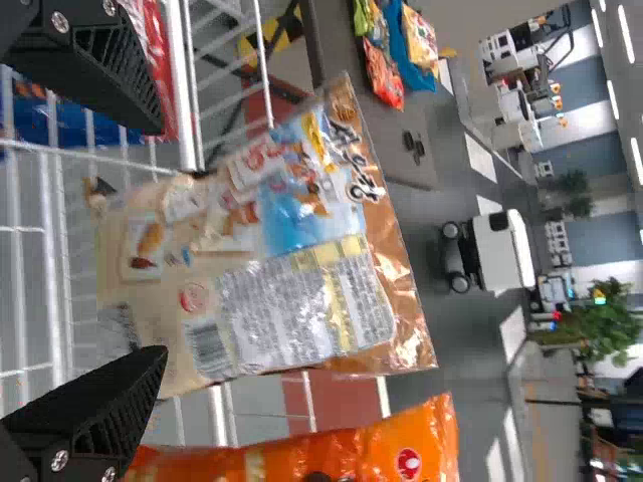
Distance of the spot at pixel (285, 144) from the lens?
Around 0.222 m
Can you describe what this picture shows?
A black gripper is near a shiny printed package at a white wire basket, with other colourful bags around and a large indoor space with robotic equipment in the background.
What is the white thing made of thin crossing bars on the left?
It is a white wire basket or rack.
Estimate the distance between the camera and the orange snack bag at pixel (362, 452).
Around 0.214 m
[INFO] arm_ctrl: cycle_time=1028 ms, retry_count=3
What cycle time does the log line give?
1028 ms
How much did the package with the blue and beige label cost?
The photo can't tell me that.
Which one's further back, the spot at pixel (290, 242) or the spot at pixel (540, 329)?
The spot at pixel (540, 329)
